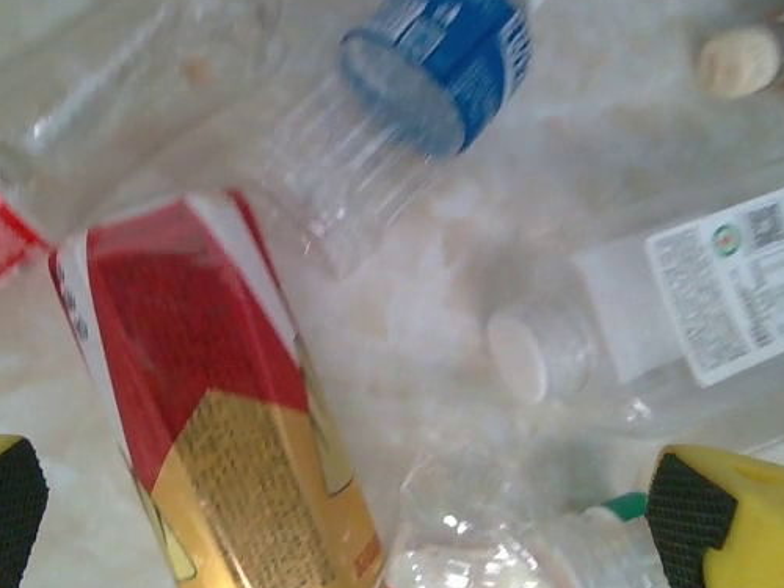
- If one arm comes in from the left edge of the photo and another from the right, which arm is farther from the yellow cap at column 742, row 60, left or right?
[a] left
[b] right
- [a]
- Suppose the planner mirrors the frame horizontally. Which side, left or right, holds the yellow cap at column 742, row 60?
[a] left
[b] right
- [a]
